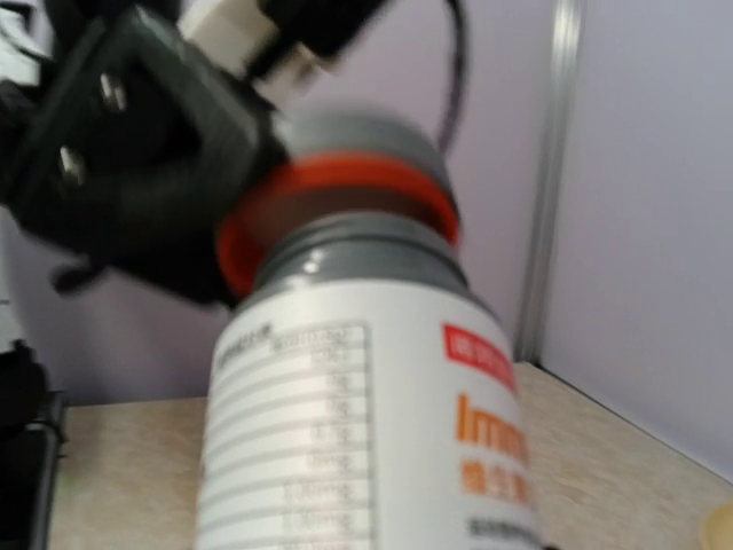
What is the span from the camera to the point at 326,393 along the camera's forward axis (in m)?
0.071

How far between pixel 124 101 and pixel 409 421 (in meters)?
0.115

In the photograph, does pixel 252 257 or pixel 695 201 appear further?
pixel 695 201

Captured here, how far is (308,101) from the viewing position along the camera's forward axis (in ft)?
2.472

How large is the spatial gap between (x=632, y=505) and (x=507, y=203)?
514mm

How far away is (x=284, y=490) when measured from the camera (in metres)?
0.064

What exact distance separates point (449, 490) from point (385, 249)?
0.129 ft

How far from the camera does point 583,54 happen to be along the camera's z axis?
0.859 meters

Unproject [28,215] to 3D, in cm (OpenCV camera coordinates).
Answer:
(-8.7, -1.6, 14.1)

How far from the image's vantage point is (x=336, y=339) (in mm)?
75

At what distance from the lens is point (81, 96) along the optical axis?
137mm

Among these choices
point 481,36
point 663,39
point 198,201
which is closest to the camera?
point 198,201

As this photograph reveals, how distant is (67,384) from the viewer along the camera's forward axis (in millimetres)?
714

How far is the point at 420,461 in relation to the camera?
0.066 m

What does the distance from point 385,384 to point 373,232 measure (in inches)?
1.18

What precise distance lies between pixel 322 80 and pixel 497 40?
293mm

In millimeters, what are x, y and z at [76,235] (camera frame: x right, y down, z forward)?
(-73, -10, 141)

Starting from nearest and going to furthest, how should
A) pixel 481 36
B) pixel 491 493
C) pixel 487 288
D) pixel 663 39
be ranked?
pixel 491 493, pixel 663 39, pixel 481 36, pixel 487 288

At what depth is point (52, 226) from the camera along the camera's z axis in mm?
140

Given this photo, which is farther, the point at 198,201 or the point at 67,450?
the point at 67,450

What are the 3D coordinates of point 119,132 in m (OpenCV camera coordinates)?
(-0.061, -0.036, 0.140)

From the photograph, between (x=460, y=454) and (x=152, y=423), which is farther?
(x=152, y=423)

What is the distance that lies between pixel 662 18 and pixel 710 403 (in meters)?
0.516
